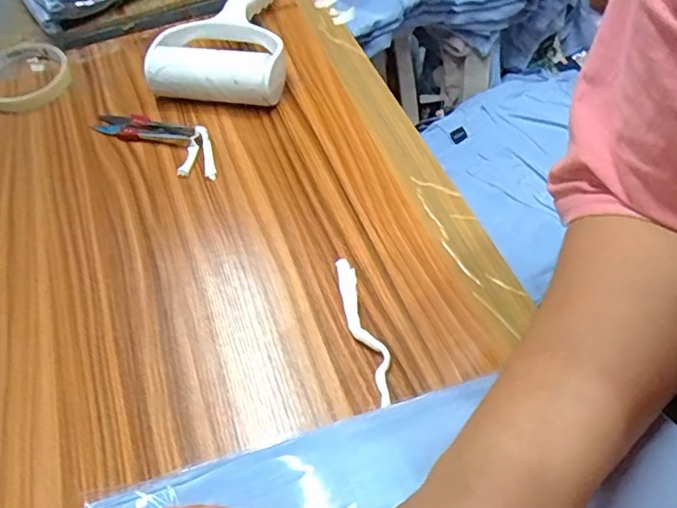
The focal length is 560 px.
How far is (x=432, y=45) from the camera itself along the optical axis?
116.4cm

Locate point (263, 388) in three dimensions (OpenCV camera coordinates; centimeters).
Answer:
(-4.4, 8.0, 33.0)

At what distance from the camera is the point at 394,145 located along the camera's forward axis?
450mm

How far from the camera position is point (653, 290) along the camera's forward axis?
0.24 meters

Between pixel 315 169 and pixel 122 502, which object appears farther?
pixel 315 169

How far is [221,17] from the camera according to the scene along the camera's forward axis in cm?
49.0

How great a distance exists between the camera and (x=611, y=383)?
21.8 cm

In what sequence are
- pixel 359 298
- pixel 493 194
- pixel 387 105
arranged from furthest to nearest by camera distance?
pixel 493 194 > pixel 387 105 > pixel 359 298

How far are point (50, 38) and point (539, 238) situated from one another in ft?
2.26

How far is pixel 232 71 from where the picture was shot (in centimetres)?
46.1

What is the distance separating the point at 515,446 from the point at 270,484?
10.4cm

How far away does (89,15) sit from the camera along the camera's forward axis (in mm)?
541

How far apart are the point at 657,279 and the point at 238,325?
23.4 cm

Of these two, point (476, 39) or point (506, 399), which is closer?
point (506, 399)

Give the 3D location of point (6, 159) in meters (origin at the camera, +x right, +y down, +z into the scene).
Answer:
(-0.276, -0.078, 0.457)

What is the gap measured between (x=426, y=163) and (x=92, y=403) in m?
0.29

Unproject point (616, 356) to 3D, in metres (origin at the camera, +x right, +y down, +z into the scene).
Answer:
(0.110, 0.040, 0.224)

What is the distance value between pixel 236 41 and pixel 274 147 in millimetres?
114

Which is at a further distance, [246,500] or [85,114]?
[85,114]

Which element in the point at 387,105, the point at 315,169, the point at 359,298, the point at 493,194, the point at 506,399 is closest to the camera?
the point at 506,399

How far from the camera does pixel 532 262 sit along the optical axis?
0.85 meters

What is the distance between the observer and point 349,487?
23.2 cm

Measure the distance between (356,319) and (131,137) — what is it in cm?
25.5
